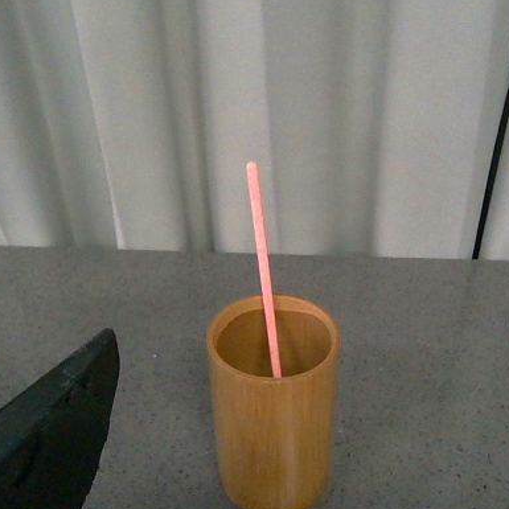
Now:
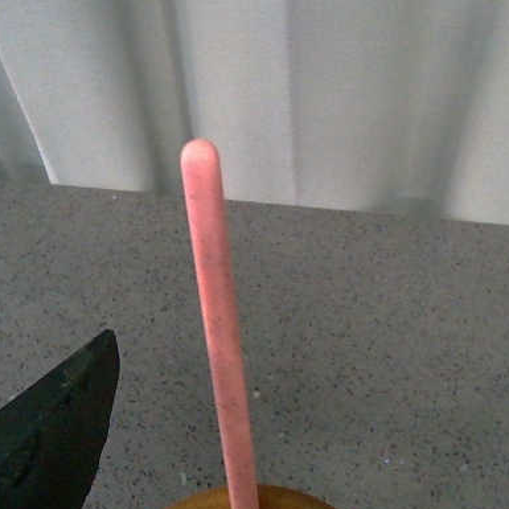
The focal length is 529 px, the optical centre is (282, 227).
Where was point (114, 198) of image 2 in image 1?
[162, 254]
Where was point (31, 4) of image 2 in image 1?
[129, 137]
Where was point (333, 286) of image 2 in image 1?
[304, 292]
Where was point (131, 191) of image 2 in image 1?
[172, 250]
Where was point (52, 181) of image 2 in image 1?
[119, 247]
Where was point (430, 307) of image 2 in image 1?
[362, 299]
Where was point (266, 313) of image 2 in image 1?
hidden
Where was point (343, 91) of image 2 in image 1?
[303, 180]
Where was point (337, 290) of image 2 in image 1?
[307, 294]
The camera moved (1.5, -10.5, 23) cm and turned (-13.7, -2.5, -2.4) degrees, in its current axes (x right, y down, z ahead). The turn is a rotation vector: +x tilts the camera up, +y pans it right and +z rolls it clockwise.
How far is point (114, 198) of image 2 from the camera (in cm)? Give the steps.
Match in image 1: (162, 254)
Lens distortion: small
Without the rotation = (162, 254) rotated by (13.7, 2.5, 2.4) degrees = (186, 122)
Shift in y = 122 - 198 = -76 px
Pixels from centre = 122 - 227 = -105 px
Depth = (focal length * move down - pixels from centre * move ahead) / shift = (529 * (-10.5) - (-105) * 23) / (-76) = (-5554.5 - (-2415)) / (-76) = -3139.5 / (-76) = 41.3 cm
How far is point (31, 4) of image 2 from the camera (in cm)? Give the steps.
Match in image 1: (129, 137)
Lens distortion: small
Without the rotation = (129, 137) rotated by (13.7, 2.5, 2.4) degrees = (150, -6)
Shift in x = 150 - 31 = 119 px
Pixels from centre = 150 - 282 = -132 px
Depth = (focal length * move right - pixels from centre * move ahead) / shift = (529 * 1.5 - (-132) * 23) / 119 = (793.5 - (-3036)) / 119 = 3829.5 / 119 = 32.2 cm
